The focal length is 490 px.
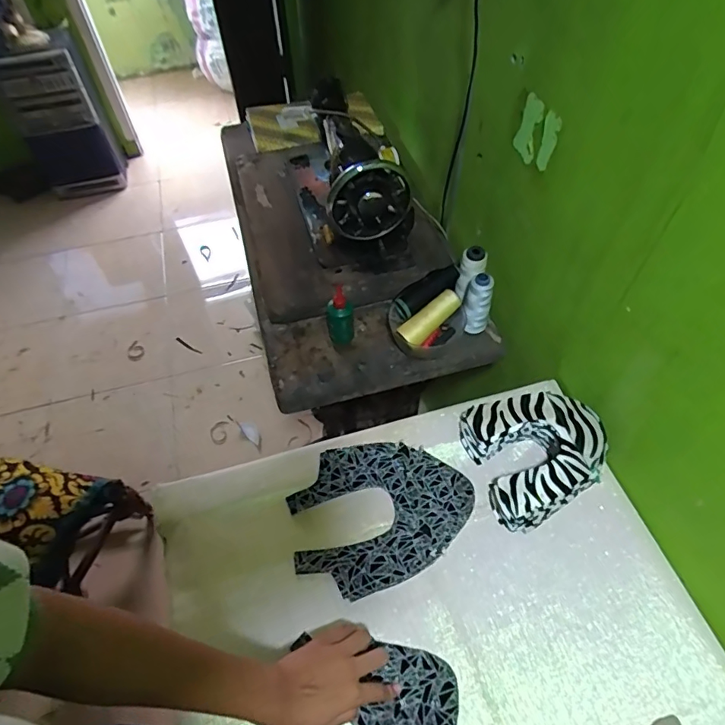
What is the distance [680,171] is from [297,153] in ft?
2.778

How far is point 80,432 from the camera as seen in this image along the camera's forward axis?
1574 mm

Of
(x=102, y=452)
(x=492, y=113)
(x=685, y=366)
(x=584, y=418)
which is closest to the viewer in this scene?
(x=685, y=366)

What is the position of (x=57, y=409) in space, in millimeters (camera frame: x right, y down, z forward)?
(-998, 155, 1605)

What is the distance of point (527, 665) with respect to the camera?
1.803 feet

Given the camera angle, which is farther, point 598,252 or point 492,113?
point 492,113

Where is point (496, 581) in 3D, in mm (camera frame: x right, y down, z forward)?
(165, 270, 605)

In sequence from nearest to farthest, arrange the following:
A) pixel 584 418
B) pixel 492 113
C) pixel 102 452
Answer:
pixel 584 418 < pixel 492 113 < pixel 102 452

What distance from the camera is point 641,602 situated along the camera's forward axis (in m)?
0.584

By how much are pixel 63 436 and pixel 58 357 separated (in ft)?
1.021

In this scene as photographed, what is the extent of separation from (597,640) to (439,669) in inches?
7.31

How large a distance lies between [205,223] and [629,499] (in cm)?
198.2

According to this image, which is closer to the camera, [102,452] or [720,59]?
[720,59]

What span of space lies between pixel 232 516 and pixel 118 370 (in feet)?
4.140

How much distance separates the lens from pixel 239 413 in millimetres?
1626

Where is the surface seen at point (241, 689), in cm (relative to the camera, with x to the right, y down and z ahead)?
(-10.4, 28.1, 42.1)

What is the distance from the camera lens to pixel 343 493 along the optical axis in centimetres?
66.6

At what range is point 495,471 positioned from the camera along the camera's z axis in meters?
0.686

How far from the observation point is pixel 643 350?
1.884ft

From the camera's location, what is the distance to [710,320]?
1.542ft

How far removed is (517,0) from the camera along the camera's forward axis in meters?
0.630

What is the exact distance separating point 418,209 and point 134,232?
163.7cm

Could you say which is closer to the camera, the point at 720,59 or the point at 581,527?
the point at 720,59
